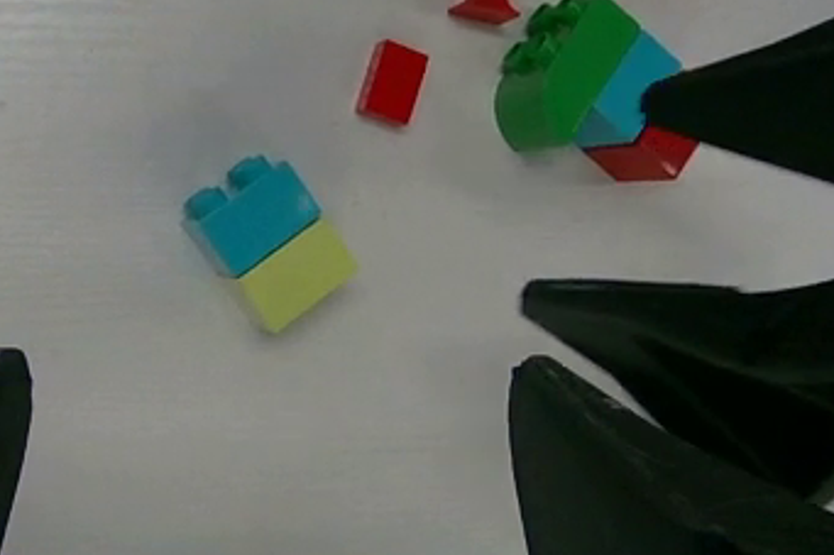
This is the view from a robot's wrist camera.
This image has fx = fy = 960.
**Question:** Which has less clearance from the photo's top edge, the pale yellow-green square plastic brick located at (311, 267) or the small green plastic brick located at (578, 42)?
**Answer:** The small green plastic brick

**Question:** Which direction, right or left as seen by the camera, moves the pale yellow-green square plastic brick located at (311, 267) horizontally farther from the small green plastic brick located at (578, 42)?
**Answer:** Left

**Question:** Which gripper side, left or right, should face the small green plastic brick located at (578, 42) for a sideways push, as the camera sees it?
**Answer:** Right

